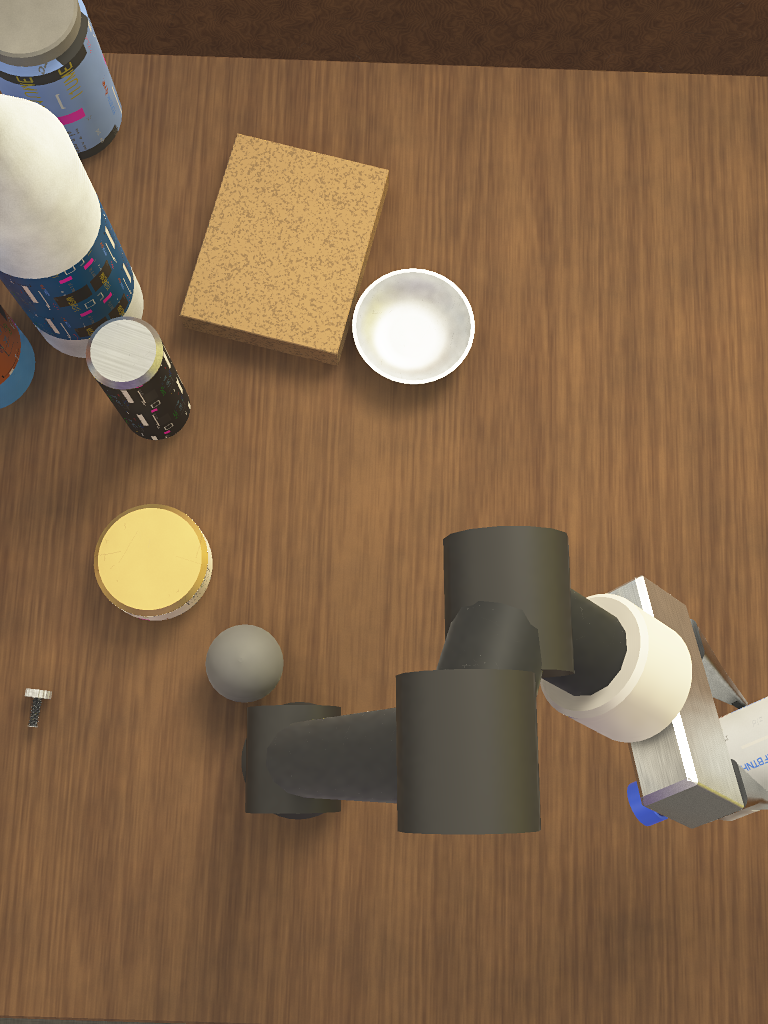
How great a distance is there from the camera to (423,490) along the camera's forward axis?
3.022 feet

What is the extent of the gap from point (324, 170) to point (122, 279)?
0.194m

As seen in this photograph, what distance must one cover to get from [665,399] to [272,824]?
0.450 metres

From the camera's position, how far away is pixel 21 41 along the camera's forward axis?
837 millimetres

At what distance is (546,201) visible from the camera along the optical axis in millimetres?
975

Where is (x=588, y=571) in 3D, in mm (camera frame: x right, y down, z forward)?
(158, 46, 909)

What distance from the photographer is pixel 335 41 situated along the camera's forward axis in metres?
1.427

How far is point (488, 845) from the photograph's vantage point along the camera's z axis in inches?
34.01

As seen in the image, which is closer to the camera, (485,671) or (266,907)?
(485,671)

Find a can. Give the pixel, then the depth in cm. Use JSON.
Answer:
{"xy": [138, 377], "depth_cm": 79.8}

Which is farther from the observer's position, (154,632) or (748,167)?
(748,167)

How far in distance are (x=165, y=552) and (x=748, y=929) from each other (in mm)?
508

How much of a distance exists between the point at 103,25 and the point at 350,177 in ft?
2.100

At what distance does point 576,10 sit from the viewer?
135.5 centimetres

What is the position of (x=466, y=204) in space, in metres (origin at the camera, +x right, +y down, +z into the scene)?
(0.068, -0.255, 0.974)

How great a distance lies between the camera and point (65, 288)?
2.669 feet

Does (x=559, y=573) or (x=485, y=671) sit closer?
(x=485, y=671)

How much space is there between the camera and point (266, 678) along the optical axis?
0.842 metres

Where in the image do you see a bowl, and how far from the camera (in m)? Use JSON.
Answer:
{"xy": [413, 326], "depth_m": 0.946}
